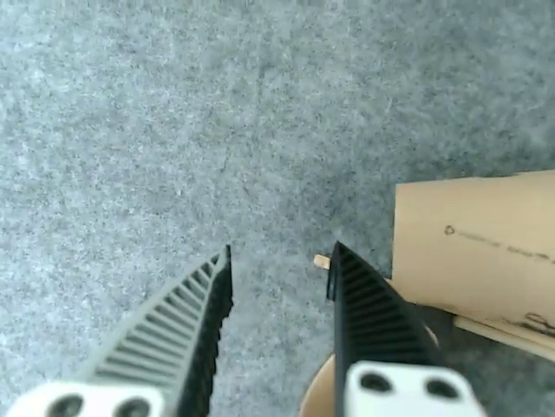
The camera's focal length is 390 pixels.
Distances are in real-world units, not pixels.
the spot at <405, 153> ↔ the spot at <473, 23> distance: 7.0 cm.
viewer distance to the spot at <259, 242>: 19.7 cm.
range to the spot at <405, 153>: 19.4 cm.
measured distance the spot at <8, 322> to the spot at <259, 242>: 14.0 cm.
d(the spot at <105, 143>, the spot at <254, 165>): 7.7 cm.
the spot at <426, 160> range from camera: 19.4 cm.
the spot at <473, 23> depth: 19.0 cm.
